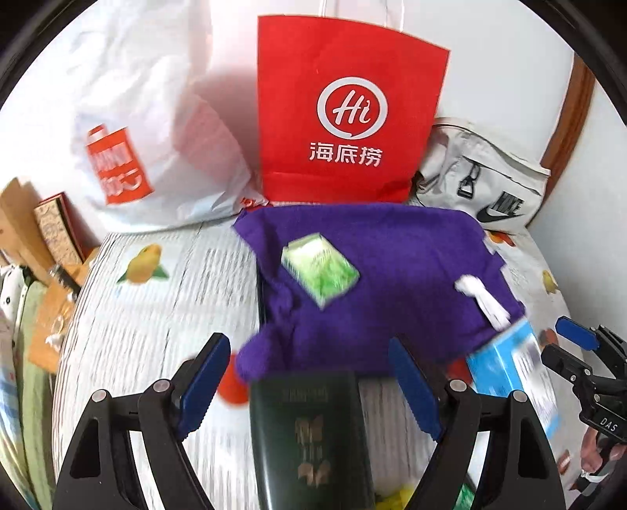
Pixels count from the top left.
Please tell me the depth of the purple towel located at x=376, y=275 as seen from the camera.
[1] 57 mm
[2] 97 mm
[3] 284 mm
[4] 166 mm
[3] 284 mm
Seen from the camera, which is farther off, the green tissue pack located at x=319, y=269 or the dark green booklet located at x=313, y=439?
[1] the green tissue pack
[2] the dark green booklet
[1] the green tissue pack
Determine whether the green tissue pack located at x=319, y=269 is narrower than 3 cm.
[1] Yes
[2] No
[2] No
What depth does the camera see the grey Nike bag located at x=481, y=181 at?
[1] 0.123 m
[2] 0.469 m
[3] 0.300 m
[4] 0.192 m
[3] 0.300 m
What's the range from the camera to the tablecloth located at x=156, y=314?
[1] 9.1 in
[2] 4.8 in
[1] 9.1 in
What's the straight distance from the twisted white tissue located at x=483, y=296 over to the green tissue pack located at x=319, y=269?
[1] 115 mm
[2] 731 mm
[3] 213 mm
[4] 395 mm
[3] 213 mm
